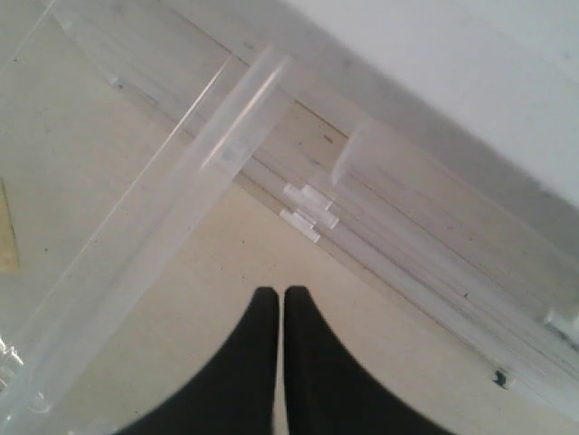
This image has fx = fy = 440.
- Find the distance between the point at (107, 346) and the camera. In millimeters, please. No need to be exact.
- 292 mm
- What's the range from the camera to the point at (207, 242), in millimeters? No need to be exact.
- 306 mm
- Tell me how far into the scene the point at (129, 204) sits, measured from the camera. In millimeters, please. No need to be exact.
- 311 mm
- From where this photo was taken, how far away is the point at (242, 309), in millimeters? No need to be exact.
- 297 mm
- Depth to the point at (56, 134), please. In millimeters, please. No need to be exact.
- 320 mm
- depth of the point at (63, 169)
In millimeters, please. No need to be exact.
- 315 mm
